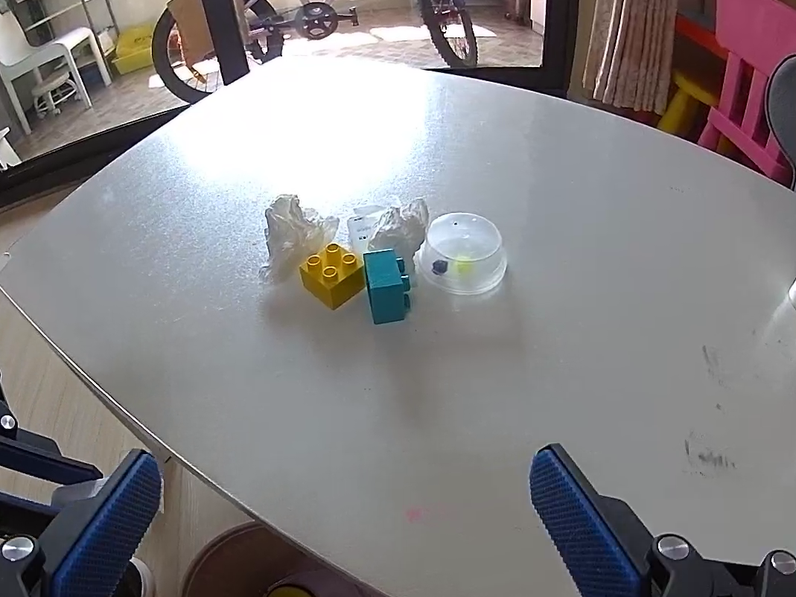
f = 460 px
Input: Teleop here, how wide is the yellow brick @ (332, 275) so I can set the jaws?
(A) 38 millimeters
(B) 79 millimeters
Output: A
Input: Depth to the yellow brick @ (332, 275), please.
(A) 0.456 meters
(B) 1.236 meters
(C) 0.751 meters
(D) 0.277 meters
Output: D
